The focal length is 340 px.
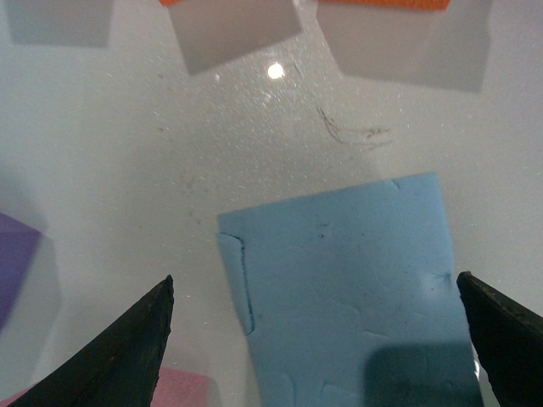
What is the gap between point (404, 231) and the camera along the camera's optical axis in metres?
0.085

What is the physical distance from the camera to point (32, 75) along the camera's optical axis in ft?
0.587

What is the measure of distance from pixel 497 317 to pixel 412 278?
2.3cm

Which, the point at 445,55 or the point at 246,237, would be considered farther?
the point at 445,55

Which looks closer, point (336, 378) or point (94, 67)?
point (336, 378)

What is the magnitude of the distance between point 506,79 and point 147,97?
0.163 m

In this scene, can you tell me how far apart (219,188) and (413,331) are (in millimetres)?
104

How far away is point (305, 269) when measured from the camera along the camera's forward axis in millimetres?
87

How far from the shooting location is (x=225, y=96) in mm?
160

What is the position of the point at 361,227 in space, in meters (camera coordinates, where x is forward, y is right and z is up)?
(0.086, 0.023, -0.005)

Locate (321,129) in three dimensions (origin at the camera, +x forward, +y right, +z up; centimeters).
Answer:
(15.2, 2.3, 3.5)

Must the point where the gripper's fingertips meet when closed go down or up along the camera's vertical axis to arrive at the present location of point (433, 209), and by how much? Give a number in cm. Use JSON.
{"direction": "up", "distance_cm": 2.2}

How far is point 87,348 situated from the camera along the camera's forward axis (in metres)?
0.072

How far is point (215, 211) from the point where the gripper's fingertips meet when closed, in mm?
70

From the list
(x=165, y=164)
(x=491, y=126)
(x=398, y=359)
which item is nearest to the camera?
(x=398, y=359)

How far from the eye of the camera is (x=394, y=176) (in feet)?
0.480

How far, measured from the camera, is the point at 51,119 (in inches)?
6.91

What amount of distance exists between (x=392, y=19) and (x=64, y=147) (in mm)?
171

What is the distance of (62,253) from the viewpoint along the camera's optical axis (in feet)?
0.561

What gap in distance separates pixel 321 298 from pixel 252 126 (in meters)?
0.096

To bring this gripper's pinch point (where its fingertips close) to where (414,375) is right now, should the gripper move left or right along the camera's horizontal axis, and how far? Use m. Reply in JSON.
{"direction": "right", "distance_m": 0.027}

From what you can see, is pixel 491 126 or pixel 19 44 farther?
pixel 19 44

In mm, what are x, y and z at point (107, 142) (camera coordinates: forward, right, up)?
(170, -83, 33)

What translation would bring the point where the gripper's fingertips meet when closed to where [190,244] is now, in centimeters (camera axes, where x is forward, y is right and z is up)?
(5.9, -4.6, 0.5)

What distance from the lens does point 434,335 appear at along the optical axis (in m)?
0.082

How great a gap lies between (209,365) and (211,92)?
0.128 metres

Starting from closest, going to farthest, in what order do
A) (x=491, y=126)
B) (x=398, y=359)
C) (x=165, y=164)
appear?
(x=398, y=359) < (x=491, y=126) < (x=165, y=164)
